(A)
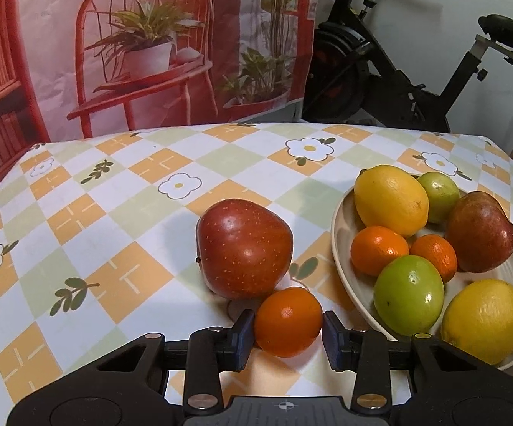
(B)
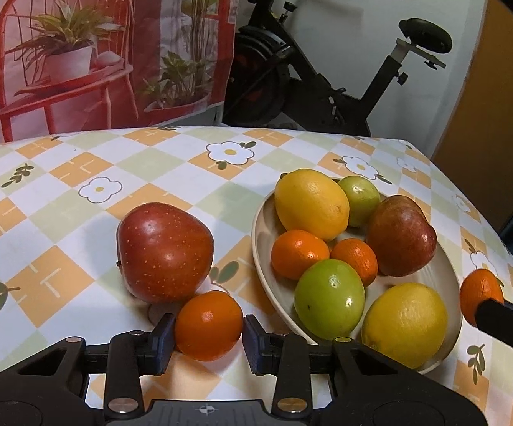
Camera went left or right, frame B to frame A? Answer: left
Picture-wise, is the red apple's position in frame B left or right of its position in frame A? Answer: left
